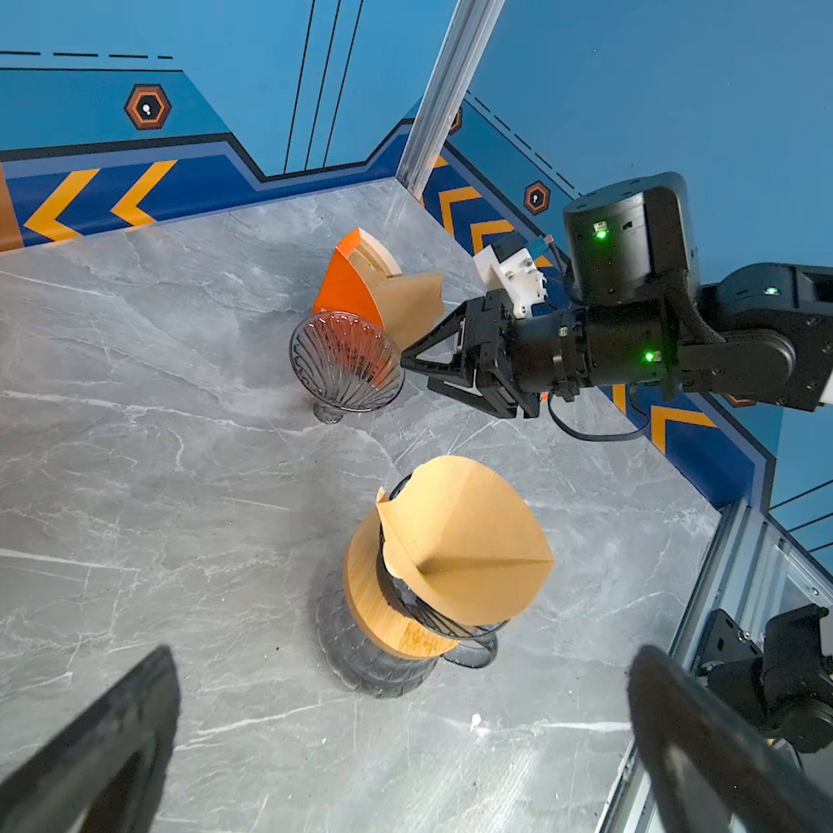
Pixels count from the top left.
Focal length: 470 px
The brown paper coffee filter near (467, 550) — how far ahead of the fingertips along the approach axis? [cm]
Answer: 17.6cm
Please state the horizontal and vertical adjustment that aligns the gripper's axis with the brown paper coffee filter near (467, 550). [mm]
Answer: right: 44mm, then down: 132mm
